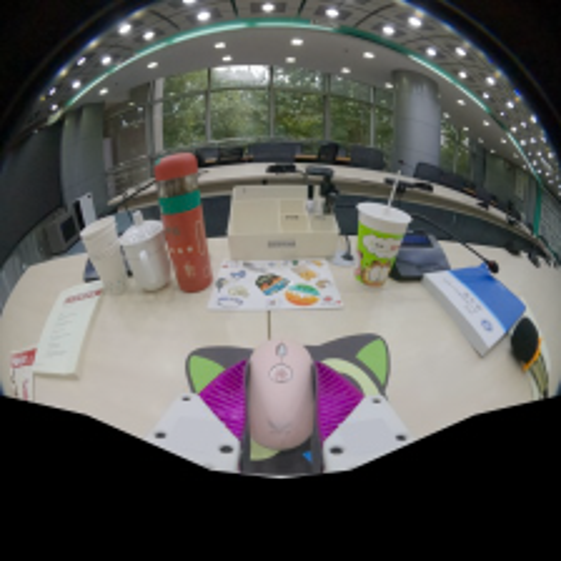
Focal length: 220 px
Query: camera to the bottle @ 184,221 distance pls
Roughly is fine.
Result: 28 centimetres
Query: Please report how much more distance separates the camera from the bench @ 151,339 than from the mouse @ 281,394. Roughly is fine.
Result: 14 centimetres
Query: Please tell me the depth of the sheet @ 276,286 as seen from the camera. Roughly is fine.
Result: 37 centimetres
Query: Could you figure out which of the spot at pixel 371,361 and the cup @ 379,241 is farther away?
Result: the cup @ 379,241
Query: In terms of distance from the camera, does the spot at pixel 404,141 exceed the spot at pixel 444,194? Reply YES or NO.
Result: YES
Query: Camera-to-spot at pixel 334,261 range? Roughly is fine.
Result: 44 centimetres
